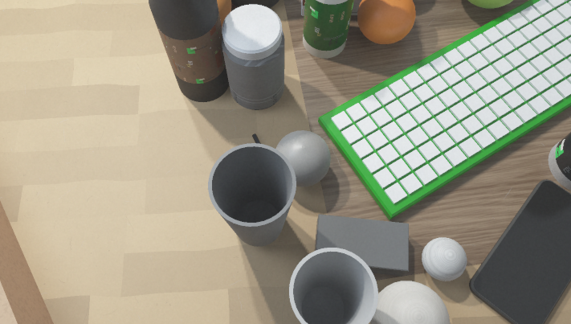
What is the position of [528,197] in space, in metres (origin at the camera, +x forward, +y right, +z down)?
(0.509, 0.245, 0.035)

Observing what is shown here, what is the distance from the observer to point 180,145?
53.5 centimetres

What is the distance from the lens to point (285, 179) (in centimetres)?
42.7

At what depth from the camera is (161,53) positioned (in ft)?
1.905

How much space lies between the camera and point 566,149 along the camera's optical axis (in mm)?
495

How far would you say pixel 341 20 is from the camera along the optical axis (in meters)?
0.520

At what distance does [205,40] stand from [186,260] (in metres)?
0.212

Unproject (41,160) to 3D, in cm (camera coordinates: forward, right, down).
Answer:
(52.8, -26.2, -0.2)

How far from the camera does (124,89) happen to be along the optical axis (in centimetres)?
56.2

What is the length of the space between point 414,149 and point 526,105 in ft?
0.436

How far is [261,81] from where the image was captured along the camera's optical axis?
493 millimetres

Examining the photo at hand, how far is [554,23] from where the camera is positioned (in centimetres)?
57.7

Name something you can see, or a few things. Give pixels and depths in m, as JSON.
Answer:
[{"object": "ball", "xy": [409, 315], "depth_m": 0.407}, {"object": "box", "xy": [367, 241], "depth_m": 0.467}, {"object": "cup", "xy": [253, 191], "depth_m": 0.488}]

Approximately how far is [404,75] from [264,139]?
0.561 feet

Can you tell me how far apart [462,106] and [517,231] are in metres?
0.139
